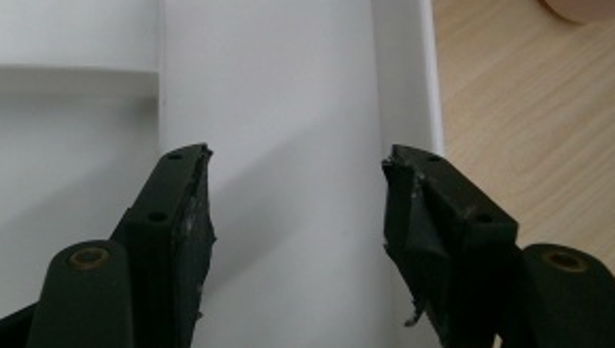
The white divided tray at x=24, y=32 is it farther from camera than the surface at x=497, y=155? no
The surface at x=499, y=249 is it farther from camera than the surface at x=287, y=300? no
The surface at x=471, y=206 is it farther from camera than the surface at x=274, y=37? no
